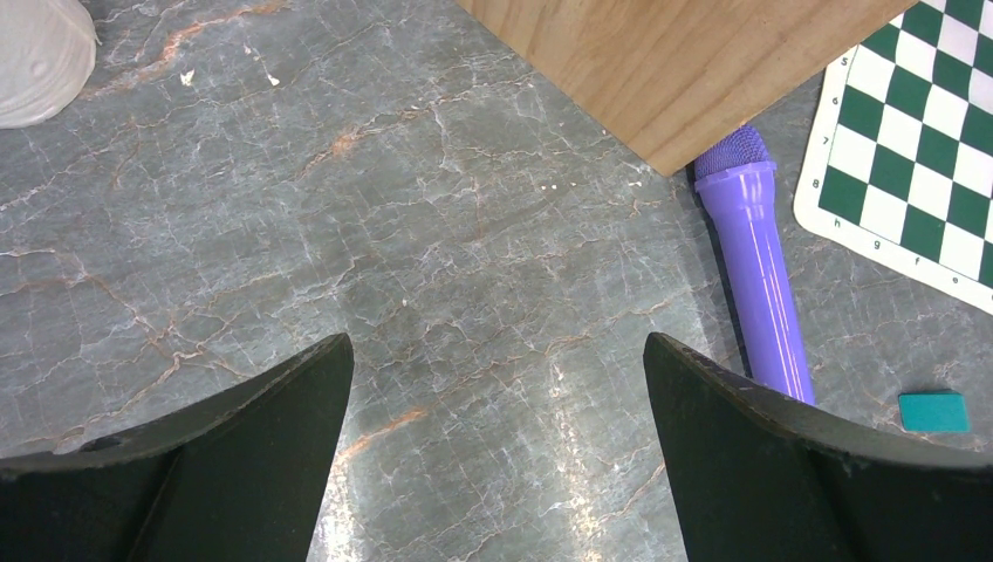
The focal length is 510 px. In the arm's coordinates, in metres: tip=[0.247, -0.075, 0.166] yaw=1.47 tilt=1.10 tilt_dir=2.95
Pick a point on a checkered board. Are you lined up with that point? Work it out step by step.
Checkered board: pixel (895, 187)
Going straight down, the gripper lands at: (451, 368)
Offset right in the picture: about 0.338 m
Offset up in the picture: about 0.140 m
Picture right, in the arm's axes = (cos(yaw), sin(yaw)) = (cos(1.47), sin(1.47)) = (0.101, 0.995)
Picture up, in the arm's axes = (-sin(yaw), cos(yaw)) = (-0.995, 0.101)
Move = offset right * picture right + offset up * picture up = 0.338 * (0.101, 0.995) + 0.140 * (-0.995, 0.101) = (-0.105, 0.350) m
New position = tip + move = (0.247, -0.075) + (-0.105, 0.350) = (0.142, 0.275) m
Length of the move = sqrt((-0.105)^2 + 0.350^2) = 0.365 m
Lined up (within 0.02 m)? 0.365 >= 0.02, so no
